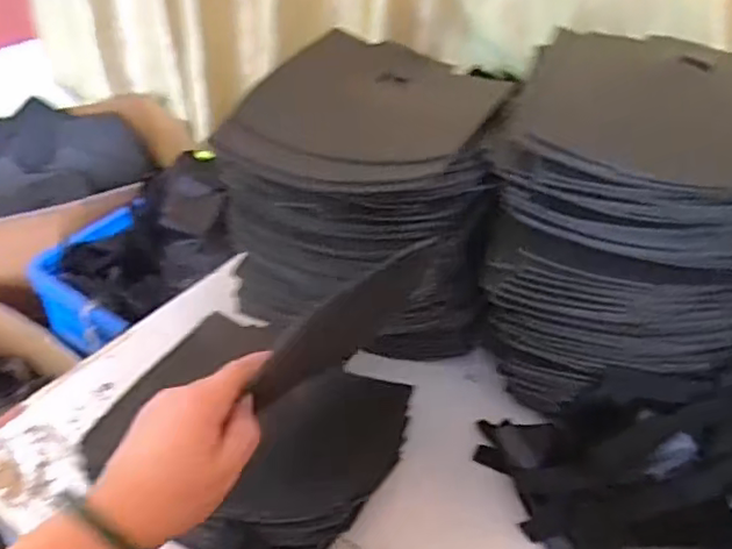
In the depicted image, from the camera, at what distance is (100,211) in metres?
1.143

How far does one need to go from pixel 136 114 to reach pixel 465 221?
1.095m

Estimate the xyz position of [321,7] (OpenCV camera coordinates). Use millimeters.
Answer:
(-70, -419, 1040)

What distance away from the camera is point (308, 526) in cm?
51.9

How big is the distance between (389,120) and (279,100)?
11.8cm

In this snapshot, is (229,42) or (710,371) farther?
(229,42)

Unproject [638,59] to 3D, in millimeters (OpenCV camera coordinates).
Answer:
(228, -179, 553)

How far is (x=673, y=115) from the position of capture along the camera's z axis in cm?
55.2

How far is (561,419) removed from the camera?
60.5 centimetres

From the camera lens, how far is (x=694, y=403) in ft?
1.847

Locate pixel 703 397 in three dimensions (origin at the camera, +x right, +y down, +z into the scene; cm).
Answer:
(28.6, 10.4, 56.1)

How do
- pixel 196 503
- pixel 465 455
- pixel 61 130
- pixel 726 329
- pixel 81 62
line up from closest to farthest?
pixel 196 503
pixel 726 329
pixel 465 455
pixel 61 130
pixel 81 62

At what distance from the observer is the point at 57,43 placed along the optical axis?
1.575m

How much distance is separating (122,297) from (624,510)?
724mm

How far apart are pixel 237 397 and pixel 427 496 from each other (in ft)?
0.845

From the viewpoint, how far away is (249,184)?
610mm

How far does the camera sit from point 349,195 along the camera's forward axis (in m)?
0.591

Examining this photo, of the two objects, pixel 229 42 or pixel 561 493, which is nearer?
pixel 561 493

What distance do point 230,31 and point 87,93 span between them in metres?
0.586

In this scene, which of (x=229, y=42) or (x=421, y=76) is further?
(x=229, y=42)

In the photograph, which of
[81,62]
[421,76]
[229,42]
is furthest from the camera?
[81,62]

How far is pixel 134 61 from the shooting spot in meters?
1.471

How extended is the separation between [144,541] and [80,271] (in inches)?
29.49
